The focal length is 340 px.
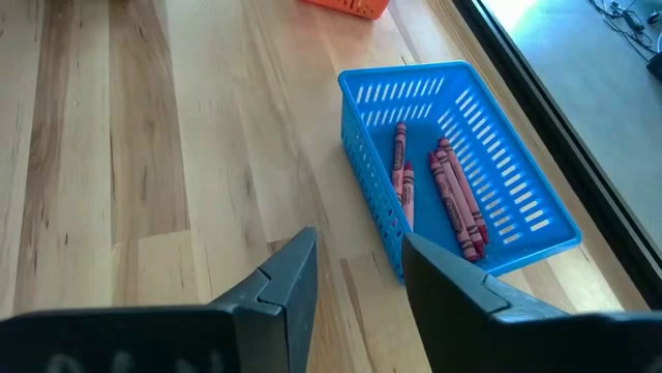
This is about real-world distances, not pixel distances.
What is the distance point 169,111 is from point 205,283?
13.0cm

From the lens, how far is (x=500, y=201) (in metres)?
0.248

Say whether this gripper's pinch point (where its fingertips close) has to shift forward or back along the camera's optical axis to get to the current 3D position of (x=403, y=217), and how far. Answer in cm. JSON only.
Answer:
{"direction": "forward", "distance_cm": 7.3}

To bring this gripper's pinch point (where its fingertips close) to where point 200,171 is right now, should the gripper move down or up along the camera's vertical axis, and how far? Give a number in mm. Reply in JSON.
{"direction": "up", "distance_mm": 29}

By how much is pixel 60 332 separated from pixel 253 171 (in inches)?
8.18

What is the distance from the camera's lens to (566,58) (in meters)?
2.004

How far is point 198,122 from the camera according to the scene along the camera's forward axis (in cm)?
24.7

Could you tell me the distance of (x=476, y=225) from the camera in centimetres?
24.7

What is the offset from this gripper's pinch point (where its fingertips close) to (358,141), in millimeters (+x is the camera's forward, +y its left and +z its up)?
(117, -3, 49)

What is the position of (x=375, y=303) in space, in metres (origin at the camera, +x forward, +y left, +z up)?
(0.215, -0.024, -0.074)

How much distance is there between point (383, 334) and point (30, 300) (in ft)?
0.636

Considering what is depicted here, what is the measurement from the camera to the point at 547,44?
80.05 inches

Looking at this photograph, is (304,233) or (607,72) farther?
(607,72)

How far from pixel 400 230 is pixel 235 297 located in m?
0.143

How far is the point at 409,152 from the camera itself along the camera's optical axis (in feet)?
0.900

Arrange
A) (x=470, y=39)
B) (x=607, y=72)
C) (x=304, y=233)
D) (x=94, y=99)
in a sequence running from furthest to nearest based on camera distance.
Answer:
(x=607, y=72)
(x=470, y=39)
(x=94, y=99)
(x=304, y=233)

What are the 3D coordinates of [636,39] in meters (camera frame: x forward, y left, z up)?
(2.276, -2.037, 1.002)

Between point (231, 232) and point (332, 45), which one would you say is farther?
point (332, 45)

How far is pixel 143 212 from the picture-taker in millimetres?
207

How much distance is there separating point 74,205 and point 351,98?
0.593ft

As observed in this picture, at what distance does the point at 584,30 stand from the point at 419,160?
2.695 meters

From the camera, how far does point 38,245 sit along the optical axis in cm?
18.6

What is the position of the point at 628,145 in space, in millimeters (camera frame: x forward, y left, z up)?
(1737, -1515, 215)

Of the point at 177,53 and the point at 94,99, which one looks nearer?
the point at 94,99

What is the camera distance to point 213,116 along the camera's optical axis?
25.2 cm

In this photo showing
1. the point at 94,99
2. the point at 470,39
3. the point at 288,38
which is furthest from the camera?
the point at 470,39

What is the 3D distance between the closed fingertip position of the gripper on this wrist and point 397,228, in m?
0.090
